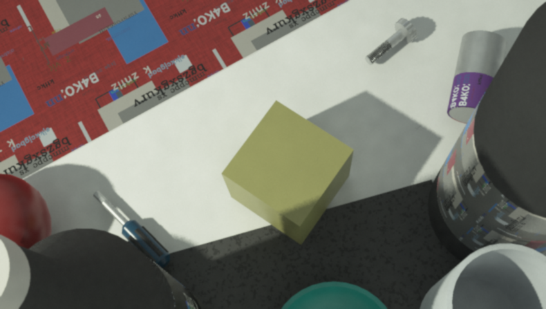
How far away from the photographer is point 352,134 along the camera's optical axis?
544mm

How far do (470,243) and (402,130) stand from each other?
113mm

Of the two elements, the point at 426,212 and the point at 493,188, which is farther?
the point at 426,212

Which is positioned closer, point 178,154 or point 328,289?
point 328,289

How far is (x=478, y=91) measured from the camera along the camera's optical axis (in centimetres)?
51.5

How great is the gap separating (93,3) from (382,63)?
3.424ft

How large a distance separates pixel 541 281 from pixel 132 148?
0.30 metres

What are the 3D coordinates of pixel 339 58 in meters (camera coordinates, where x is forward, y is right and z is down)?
(0.564, 0.051, -0.073)

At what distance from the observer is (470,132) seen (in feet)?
1.26

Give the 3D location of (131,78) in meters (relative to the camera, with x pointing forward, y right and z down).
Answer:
(1.420, -0.275, -0.146)

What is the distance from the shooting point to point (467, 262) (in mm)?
401

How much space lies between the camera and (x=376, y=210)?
0.53 metres

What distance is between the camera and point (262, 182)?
0.47 meters

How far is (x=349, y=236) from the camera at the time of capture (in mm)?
520

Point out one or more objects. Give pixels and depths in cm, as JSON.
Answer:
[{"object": "bolt", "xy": [400, 34], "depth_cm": 55.3}, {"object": "cube", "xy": [288, 171], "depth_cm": 47.2}, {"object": "screwdriver", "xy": [137, 234], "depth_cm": 51.3}, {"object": "battery", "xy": [474, 71], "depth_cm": 52.0}]

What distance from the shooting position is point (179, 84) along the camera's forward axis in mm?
1412

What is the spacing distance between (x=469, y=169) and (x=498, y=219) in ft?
0.10

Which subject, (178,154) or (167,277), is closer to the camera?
(167,277)
